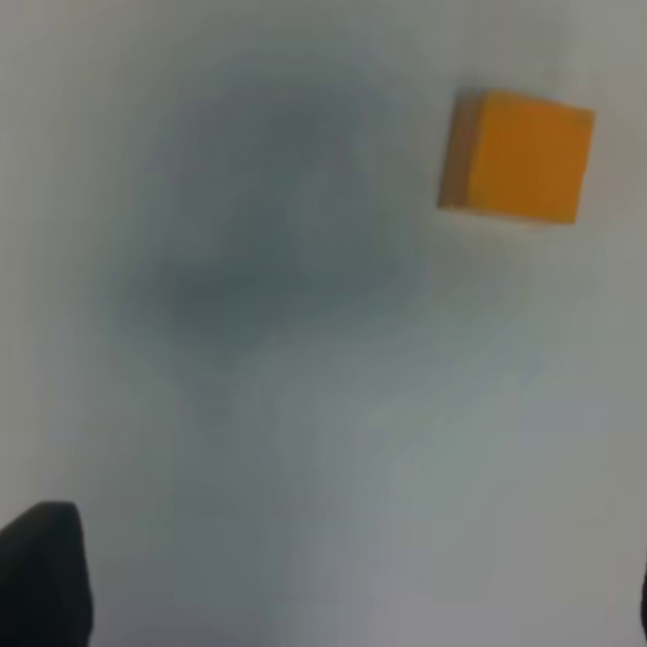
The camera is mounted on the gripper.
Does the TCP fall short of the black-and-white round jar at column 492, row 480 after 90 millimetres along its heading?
black-and-white round jar not found
Along the tool's pointing axis, how far past the tip is the orange cube? A rough figure will do. Say it as you would aloud.
one hundred eighty-seven millimetres
